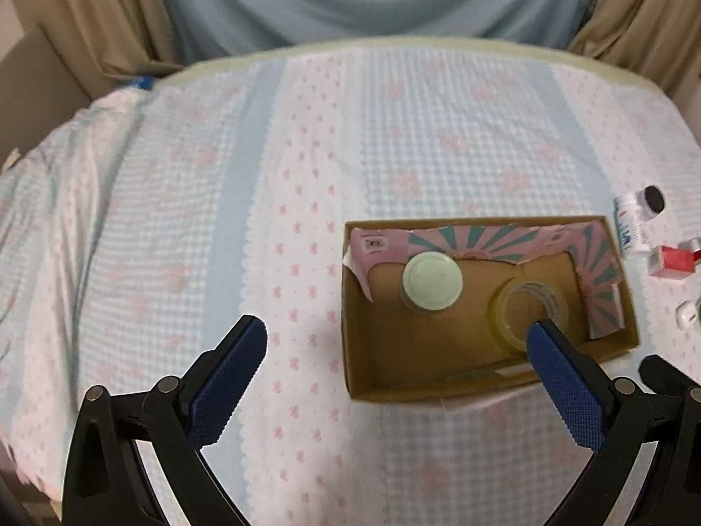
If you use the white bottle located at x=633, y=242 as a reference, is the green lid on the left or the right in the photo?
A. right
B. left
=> B. left
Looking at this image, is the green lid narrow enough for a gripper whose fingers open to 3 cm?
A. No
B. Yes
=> A. No
